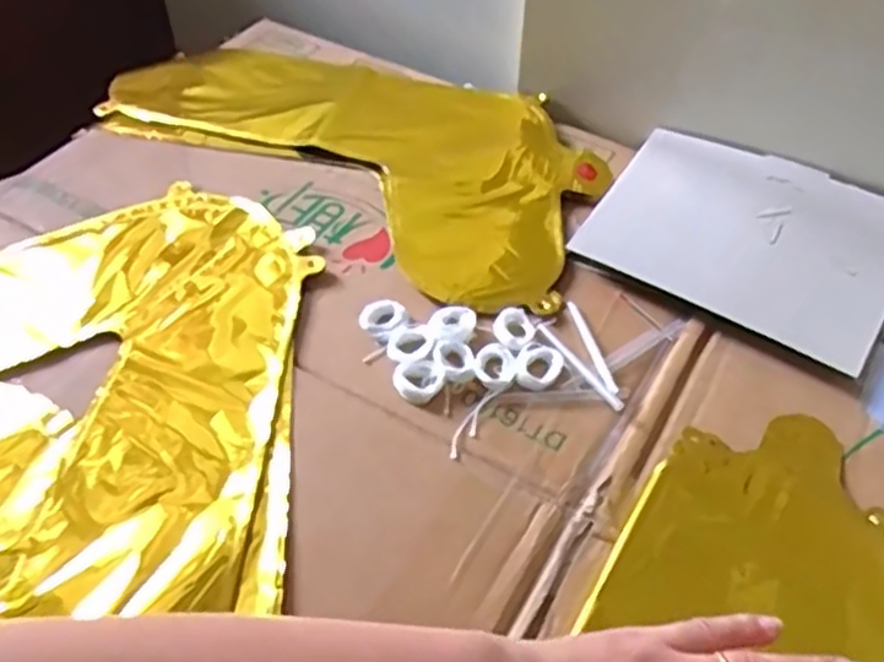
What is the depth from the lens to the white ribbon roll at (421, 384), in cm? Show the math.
Opposite edges: (392, 381), (444, 381)
Actual span across the line of sight ~ 3.0 cm
Apparent span = 444 - 392 = 52 px
Focal length ~ 840 px
Distance from the camera = focal length * actual span / apparent span = 840 * 3.0 / 52 = 48.5 cm
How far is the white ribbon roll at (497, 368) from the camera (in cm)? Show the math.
Opposite edges: (494, 342), (494, 389)
Actual span across the line of sight ~ 2.7 cm
Apparent span = 389 - 342 = 47 px
Distance from the camera = focal length * actual span / apparent span = 840 * 2.7 / 47 = 48.3 cm
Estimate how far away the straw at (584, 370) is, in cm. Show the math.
Opposite edges: (537, 326), (622, 409)
Actual span across the line of sight ~ 7.0 cm
Apparent span = sqrt((622 - 537)**2 + (409 - 326)**2) = 119 px
Distance from the camera = focal length * actual span / apparent span = 840 * 7.0 / 119 = 49.4 cm
